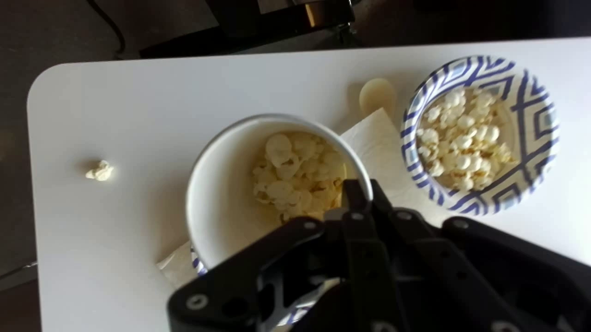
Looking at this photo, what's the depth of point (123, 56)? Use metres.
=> 1.102 m
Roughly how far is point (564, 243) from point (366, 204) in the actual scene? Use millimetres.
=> 344 mm
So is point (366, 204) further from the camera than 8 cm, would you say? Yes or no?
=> Yes
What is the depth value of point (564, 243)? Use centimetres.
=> 36.3 cm
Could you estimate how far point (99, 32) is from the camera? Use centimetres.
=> 110.7 cm
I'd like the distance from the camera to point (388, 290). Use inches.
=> 3.2 in
